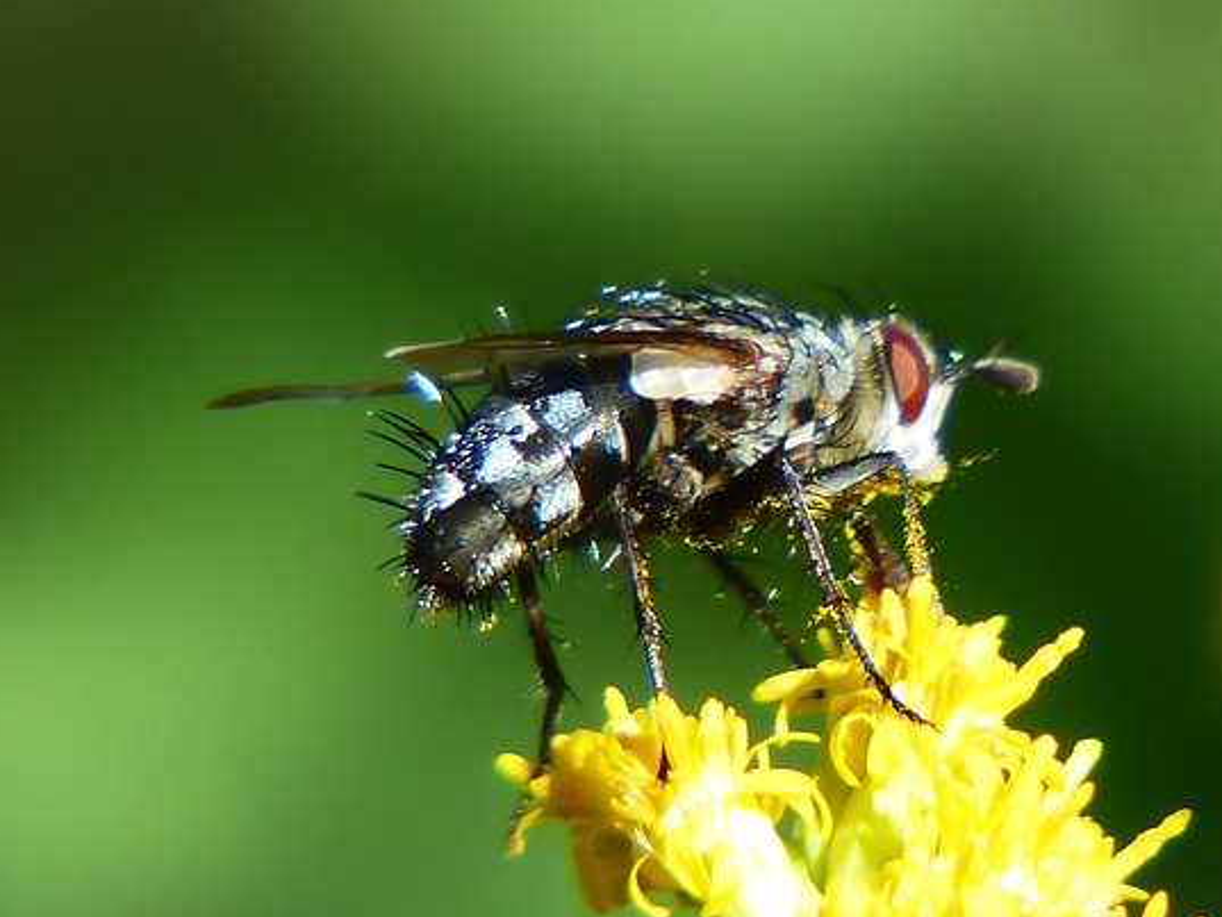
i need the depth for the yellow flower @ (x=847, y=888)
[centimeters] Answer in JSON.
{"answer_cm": 4.3}

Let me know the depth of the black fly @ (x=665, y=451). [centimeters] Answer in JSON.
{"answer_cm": 5.3}

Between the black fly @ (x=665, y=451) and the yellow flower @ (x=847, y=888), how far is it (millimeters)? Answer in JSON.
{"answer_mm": 12}

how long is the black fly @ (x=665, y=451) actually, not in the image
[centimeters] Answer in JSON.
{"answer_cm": 1.2}

